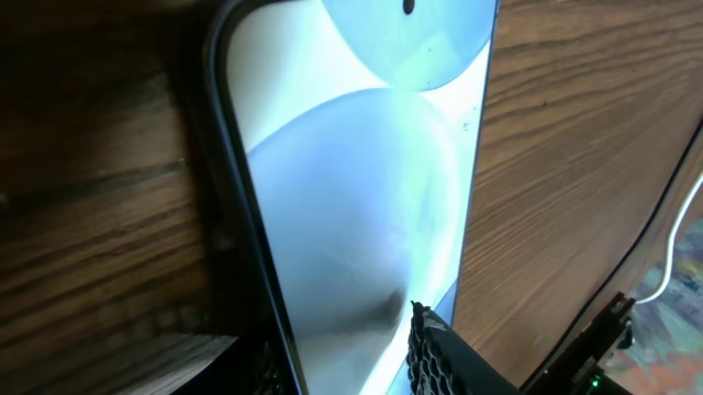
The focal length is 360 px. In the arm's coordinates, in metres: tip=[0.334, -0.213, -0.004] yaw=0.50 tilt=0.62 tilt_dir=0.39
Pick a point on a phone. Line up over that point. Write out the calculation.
Phone: pixel (347, 78)
Spot straight below the gripper: (340, 314)
Offset right in the picture ≈ 0.003 m
Offset up in the picture ≈ 0.062 m
Picture right, in the arm's axes = (cos(yaw), sin(yaw)) = (cos(0.50), sin(0.50)) = (0.878, 0.479)
Picture up, in the arm's axes = (-sin(yaw), cos(yaw)) = (-0.479, 0.878)
Move = offset right * picture right + offset up * picture up = 0.003 * (0.878, 0.479) + 0.062 * (-0.479, 0.878) = (-0.027, 0.056) m
Goal = tip + move = (0.334, -0.213) + (-0.027, 0.056) = (0.307, -0.157) m
Distance to move = sqrt((-0.027)^2 + 0.056^2) = 0.062 m
Lined up before moving (within 0.02 m)? 0.062 >= 0.02, so no
